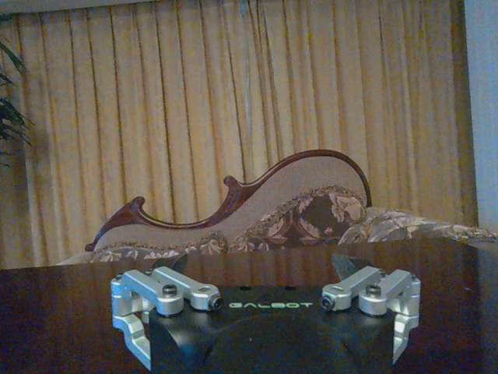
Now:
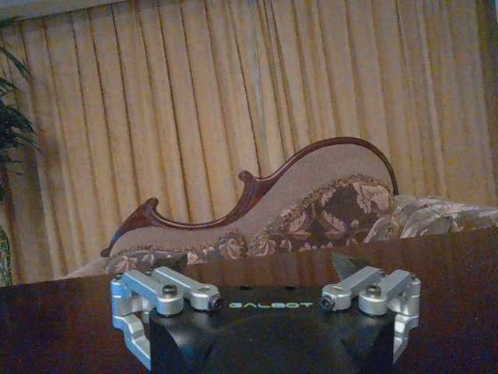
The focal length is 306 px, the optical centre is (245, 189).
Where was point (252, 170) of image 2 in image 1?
[237, 175]
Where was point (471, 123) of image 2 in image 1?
[442, 144]
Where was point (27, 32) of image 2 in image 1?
[23, 26]
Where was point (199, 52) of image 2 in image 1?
[193, 59]
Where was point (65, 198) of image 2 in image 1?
[52, 192]
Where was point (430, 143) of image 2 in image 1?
[405, 160]
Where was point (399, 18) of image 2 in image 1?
[382, 42]
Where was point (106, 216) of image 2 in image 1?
[92, 212]
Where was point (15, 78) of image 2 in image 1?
[9, 70]
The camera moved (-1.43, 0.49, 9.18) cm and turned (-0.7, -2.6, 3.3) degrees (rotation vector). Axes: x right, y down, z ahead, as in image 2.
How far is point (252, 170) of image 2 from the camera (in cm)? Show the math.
Same point in image 1: (237, 175)
Lens distortion: small
Without the rotation = (237, 175) rotated by (0.7, 2.6, -3.3) degrees = (250, 171)
Disparity in x = 250 − 252 = -2 px, too small to triangulate
Depth by eye ≈ 218.4 cm
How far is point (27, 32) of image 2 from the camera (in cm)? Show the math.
Same point in image 1: (23, 26)
Lens distortion: small
Without the rotation = (23, 26) rotated by (0.7, 2.6, -3.3) degrees = (33, 39)
Disparity in y = 39 − 32 = 7 px, too small to triangulate
Depth by eye ≈ 228.0 cm
